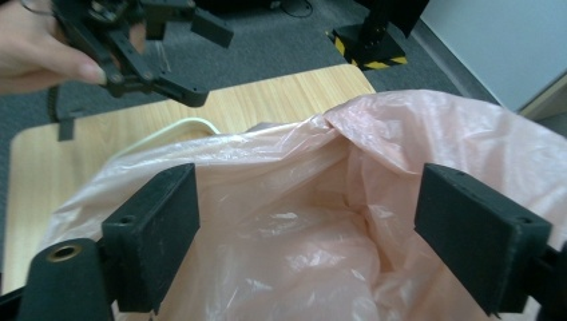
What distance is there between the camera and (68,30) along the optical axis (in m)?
0.22

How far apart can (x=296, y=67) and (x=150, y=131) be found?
3.587 ft

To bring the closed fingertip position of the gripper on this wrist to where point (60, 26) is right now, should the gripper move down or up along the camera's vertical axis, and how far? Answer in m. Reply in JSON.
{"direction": "up", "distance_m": 0.114}

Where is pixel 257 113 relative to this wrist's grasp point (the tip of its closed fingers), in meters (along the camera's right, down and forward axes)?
(-0.051, -0.092, 0.389)

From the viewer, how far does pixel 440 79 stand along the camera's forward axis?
147.7 cm

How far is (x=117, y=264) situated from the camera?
0.06 meters

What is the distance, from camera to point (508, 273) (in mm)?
66

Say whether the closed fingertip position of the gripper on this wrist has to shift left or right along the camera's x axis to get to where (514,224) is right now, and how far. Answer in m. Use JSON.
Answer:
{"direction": "right", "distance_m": 0.043}

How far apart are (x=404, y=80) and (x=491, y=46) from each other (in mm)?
381

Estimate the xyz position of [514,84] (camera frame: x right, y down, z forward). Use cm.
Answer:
(101.5, -33.4, 125.7)

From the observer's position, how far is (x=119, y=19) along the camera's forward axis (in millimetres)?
229

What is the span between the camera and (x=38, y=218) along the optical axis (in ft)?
1.24

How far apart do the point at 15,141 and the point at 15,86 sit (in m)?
0.23

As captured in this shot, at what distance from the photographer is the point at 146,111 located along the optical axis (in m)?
0.48

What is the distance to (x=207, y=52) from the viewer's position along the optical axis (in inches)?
56.23

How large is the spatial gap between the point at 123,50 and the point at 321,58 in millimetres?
1368

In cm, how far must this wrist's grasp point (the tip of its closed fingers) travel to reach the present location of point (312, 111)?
41.6

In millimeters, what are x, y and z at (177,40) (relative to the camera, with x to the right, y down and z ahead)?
(-526, -606, 1451)

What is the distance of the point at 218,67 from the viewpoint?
138.5cm

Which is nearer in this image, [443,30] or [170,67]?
[170,67]

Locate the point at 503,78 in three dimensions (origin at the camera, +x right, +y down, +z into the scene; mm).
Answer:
(991, -372, 1288)

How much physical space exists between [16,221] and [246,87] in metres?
0.38

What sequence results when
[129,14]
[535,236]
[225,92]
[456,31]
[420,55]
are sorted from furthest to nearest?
[420,55], [456,31], [225,92], [129,14], [535,236]

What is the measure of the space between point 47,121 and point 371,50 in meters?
1.52

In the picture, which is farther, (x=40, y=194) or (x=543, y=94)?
(x=543, y=94)

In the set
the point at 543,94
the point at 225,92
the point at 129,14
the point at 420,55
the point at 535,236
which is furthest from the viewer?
the point at 420,55

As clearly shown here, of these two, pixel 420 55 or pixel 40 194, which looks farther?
pixel 420 55
